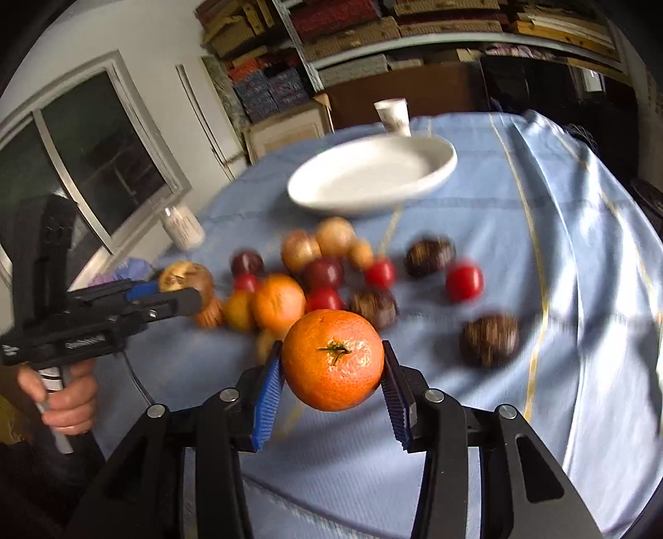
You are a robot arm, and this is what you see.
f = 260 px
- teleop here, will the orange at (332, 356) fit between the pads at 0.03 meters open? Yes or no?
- No
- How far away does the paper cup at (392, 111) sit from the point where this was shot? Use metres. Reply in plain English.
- Depth: 0.449 meters.
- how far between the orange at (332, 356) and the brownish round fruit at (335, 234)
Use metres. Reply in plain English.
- They're about 0.177 meters apart.
